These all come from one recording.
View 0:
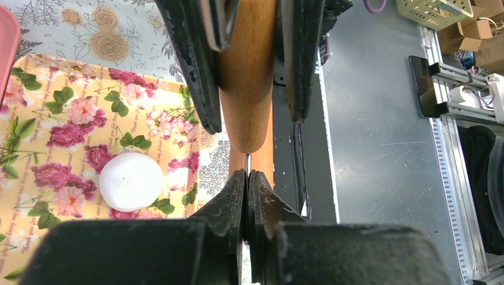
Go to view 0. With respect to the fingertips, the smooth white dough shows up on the left side of the frame.
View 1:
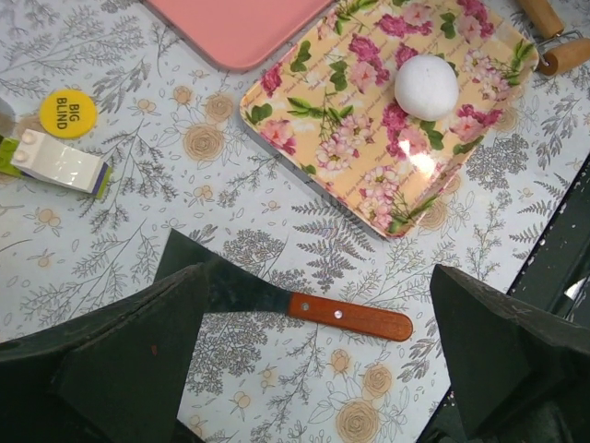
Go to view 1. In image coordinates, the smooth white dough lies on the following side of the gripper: right.
